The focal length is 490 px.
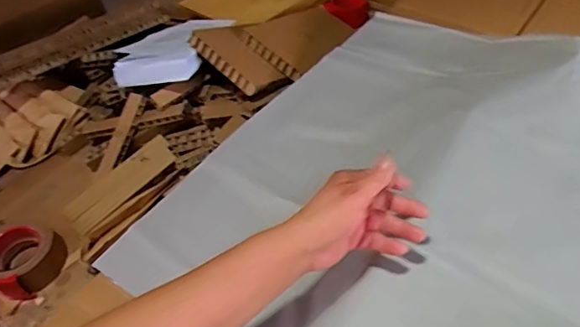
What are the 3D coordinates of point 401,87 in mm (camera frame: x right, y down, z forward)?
(179, -121, 766)

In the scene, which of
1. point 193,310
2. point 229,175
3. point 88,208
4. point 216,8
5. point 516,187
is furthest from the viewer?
point 216,8

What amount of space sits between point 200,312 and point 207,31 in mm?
670

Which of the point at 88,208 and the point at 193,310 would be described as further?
the point at 88,208

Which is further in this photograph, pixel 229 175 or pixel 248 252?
pixel 229 175

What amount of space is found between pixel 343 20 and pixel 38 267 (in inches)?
32.32

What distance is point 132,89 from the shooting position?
37.08 inches

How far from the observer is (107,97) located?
3.282 feet

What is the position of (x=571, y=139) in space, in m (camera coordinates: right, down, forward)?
(0.372, -0.031, 0.609)

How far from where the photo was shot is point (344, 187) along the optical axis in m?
0.443

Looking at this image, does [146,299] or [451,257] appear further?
[451,257]

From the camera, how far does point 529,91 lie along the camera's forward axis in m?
0.676

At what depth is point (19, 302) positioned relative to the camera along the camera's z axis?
0.776m

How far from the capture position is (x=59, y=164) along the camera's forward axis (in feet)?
3.151

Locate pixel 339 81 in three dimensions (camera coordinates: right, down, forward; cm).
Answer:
(8.4, -13.8, 82.0)

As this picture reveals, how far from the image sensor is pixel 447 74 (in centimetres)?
74.8

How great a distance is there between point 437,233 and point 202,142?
0.510 metres

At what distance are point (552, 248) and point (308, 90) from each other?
46.8 centimetres

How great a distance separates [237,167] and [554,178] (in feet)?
1.446

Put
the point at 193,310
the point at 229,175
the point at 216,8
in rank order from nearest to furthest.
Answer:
the point at 193,310
the point at 229,175
the point at 216,8

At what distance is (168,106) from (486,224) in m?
0.613

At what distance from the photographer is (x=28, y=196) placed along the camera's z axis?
89.8 centimetres

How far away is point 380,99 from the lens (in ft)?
2.550
